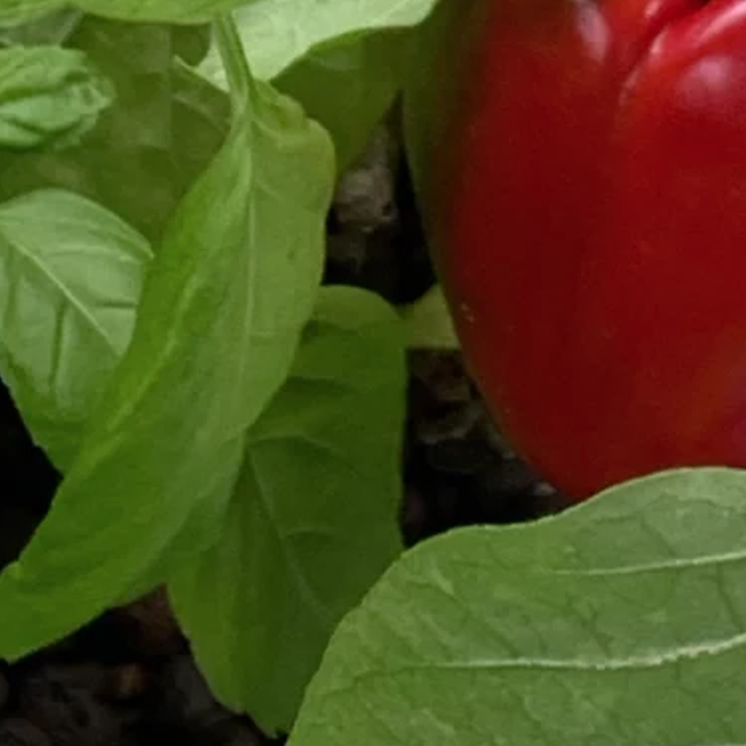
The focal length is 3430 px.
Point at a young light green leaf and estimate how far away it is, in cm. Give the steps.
Location: (182, 378)
Opposite edges: (22, 655), (307, 122)
Size in the image = sqrt((307 - 22)**2 + (655 - 122)**2) = 604 px
Actual size ~ 5.2 cm
Distance = focal length * actual size / size in the image = 3430 * 5.2 / 604 = 29.5 cm
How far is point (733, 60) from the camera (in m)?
0.340
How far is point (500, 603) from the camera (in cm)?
27.6
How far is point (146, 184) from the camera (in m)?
0.372
